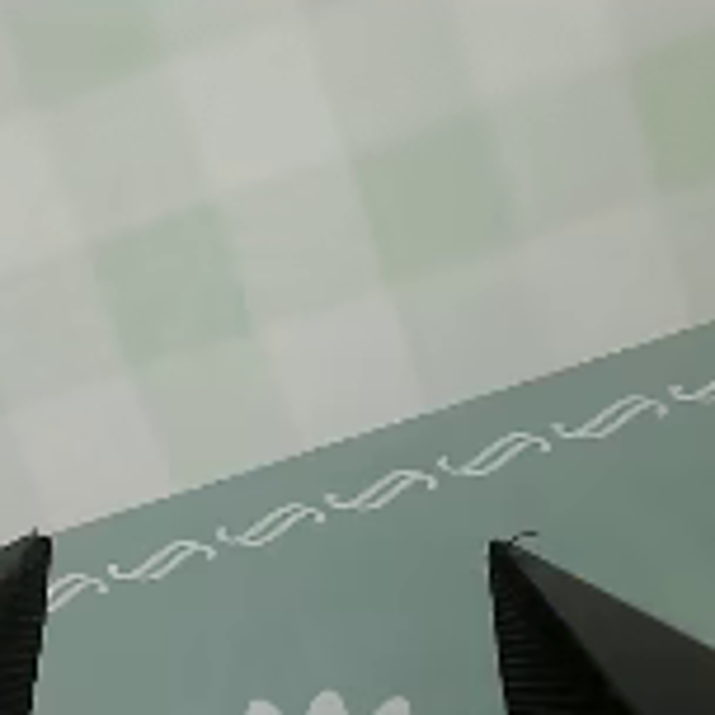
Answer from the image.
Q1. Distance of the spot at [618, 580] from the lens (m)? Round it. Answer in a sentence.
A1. The distance between the lens and the spot at [618, 580] is 0.34 m.

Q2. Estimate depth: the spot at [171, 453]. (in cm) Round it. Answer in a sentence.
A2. The estimated depth of the spot at [171, 453] from the camera is 33 cm.

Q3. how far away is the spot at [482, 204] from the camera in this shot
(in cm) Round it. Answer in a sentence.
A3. The spot at [482, 204] is at a depth of 32 cm.

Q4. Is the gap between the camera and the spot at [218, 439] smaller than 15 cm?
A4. Nope.

